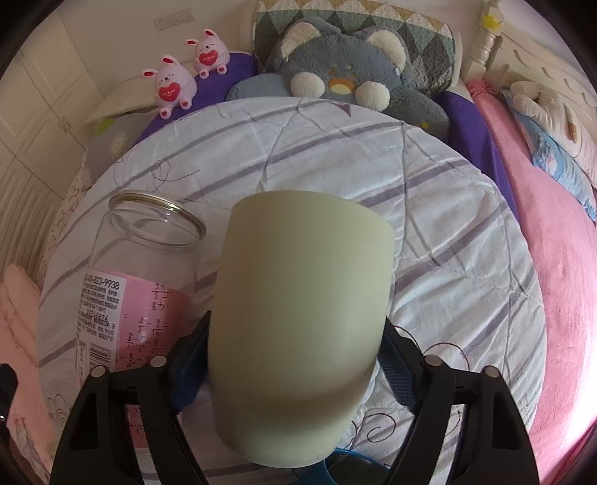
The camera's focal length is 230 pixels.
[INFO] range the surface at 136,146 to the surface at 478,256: 13.8 in.
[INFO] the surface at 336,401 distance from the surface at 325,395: 0.3 in.
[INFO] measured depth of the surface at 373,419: 4.2 in.
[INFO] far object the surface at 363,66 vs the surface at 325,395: The surface at 363,66.
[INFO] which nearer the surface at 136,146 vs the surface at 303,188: The surface at 303,188.
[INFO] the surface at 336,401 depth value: 2.8 in.
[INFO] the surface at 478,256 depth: 5.3 in.
